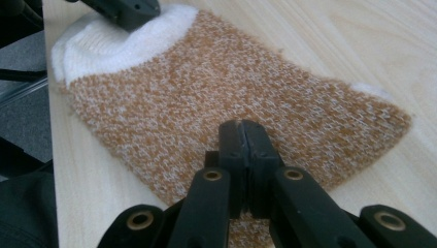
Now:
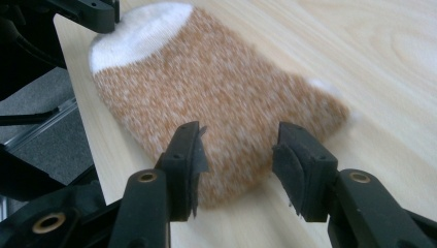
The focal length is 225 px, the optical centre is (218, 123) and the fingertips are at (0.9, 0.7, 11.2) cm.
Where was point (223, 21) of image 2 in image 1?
[236, 23]
